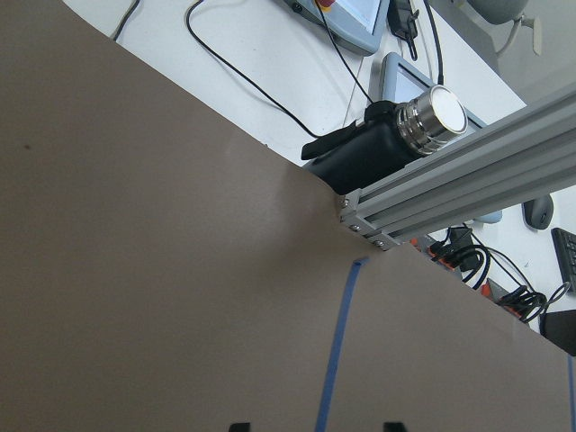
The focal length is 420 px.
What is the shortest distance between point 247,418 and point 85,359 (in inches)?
4.71

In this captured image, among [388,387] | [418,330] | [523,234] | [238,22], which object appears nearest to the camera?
[388,387]

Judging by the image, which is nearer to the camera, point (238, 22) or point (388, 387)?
point (388, 387)

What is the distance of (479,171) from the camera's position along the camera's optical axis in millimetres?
310

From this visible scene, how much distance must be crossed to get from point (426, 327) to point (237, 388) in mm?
227

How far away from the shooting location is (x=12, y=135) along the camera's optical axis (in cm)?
27.4

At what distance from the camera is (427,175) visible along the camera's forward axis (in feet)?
1.098

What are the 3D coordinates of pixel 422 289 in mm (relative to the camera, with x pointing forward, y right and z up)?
(454, 146, -77)

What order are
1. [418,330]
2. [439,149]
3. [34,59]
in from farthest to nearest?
1. [418,330]
2. [439,149]
3. [34,59]

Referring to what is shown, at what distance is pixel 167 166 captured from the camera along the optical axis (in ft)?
1.083

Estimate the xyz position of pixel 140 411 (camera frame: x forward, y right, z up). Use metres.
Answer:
(0.266, -0.094, -0.123)

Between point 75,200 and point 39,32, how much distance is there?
0.130 m

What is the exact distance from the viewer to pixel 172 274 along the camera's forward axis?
1.002 ft

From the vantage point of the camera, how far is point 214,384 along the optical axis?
297mm

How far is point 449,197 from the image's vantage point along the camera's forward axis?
0.336 metres

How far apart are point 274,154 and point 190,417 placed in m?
0.232

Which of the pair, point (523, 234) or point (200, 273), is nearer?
point (200, 273)

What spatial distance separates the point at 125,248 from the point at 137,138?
88mm

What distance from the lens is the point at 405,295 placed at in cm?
43.7

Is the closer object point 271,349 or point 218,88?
point 271,349

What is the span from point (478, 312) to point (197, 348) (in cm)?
35.5

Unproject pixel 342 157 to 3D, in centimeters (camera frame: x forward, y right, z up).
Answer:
(41.9, 5.4, 6.2)

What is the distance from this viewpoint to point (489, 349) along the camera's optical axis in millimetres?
489
